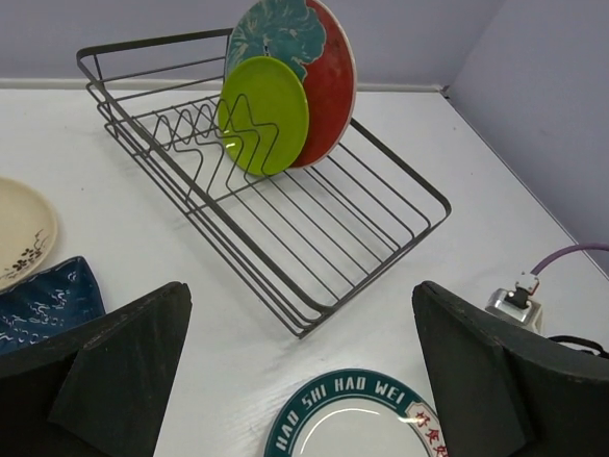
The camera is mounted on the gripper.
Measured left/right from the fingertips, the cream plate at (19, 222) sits 11.8in left.
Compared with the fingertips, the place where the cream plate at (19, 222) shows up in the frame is higher.
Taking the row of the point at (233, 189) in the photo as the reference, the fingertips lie below it.
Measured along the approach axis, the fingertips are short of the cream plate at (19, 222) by 7.7in.
